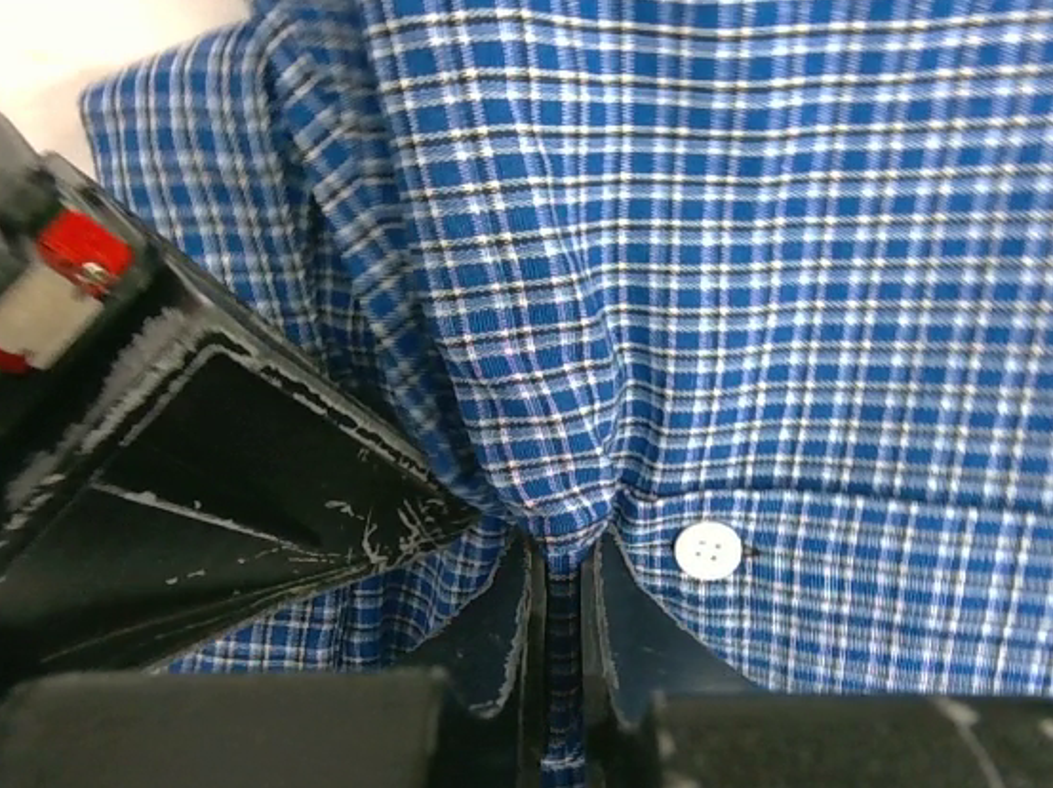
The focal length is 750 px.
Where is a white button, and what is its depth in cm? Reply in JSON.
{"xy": [709, 549], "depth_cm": 14.6}
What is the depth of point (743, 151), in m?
0.127
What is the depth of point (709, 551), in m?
0.146
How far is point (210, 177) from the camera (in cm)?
13.8
